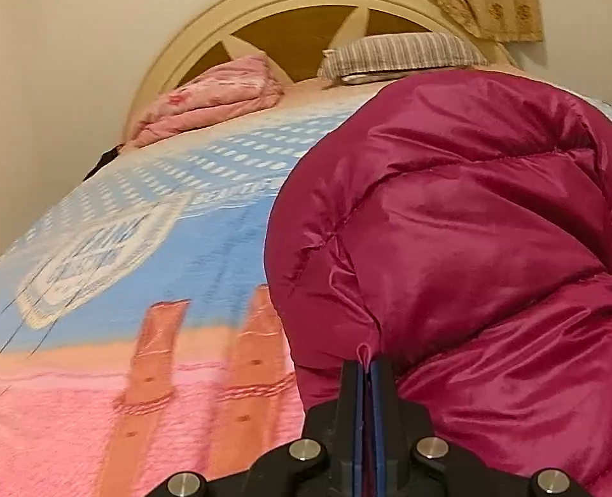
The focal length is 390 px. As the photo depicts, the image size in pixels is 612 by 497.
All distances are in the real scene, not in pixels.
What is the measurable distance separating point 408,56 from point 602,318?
1429 mm

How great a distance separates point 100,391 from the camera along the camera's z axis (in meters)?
0.31

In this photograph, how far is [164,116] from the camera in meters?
1.33

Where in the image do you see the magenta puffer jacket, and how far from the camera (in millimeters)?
(517, 245), 116 millimeters

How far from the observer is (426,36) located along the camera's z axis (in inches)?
51.74

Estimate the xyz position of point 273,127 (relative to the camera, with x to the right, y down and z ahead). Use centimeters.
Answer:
(-9.1, -31.8, 99.6)

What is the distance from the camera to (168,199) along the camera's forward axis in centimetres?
69.9

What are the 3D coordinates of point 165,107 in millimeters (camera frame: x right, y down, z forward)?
(-538, -523, 1332)

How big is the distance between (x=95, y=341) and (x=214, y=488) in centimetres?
37.9

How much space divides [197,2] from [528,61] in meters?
1.61

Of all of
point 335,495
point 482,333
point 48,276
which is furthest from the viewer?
point 48,276

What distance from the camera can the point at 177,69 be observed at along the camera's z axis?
1677 mm

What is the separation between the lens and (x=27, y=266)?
637mm

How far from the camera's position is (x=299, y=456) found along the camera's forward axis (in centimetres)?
7.0

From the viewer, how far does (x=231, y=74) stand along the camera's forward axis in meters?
1.45

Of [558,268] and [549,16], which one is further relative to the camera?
[549,16]

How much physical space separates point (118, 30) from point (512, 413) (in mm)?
2167

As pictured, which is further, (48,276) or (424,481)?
(48,276)
